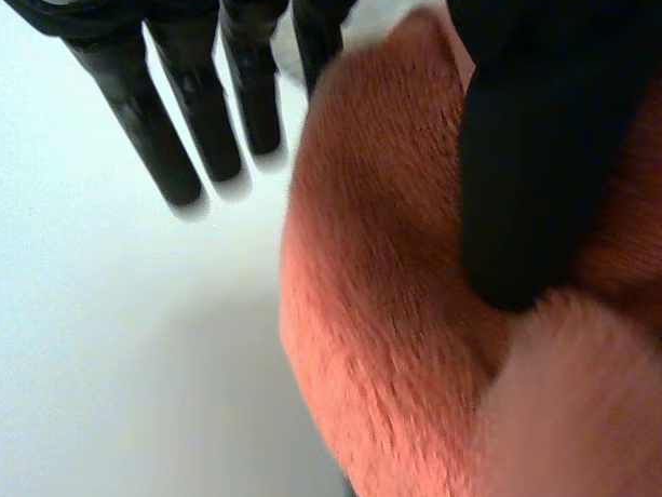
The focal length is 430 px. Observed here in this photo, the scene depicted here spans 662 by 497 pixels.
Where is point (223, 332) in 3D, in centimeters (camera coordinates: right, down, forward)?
(-12.7, 9.8, 49.4)

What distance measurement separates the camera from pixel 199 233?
0.501 meters

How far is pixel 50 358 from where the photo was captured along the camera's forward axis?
0.486 metres

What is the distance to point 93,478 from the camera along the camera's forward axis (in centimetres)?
47.3

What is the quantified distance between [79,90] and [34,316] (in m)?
0.277

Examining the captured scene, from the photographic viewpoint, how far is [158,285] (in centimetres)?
49.6

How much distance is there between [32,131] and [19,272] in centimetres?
17.2

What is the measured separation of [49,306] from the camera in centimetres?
49.1

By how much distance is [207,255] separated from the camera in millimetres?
500

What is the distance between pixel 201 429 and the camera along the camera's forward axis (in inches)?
19.03

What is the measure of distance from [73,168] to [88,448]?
33.1cm

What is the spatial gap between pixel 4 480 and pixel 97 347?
17.8 cm

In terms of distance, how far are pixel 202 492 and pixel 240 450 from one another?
2.51 inches

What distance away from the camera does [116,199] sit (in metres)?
0.503

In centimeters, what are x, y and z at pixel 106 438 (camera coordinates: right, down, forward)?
(-25.9, 21.9, 47.9)

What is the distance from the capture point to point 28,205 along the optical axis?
50.0 centimetres

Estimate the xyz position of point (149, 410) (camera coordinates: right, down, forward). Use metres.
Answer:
(-0.210, 0.187, 0.484)

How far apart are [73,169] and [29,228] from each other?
88 mm
